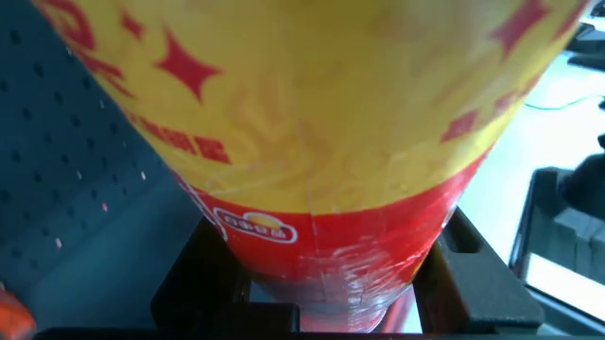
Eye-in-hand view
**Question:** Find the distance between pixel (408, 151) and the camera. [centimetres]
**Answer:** 4.2 centimetres

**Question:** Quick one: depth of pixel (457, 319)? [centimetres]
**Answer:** 6.9 centimetres

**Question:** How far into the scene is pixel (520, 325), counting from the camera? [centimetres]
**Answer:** 6.2 centimetres

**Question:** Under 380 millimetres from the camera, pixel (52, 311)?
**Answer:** Yep

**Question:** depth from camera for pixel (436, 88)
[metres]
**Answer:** 0.035 metres

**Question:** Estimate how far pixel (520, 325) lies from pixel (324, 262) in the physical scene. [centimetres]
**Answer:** 4.2 centimetres

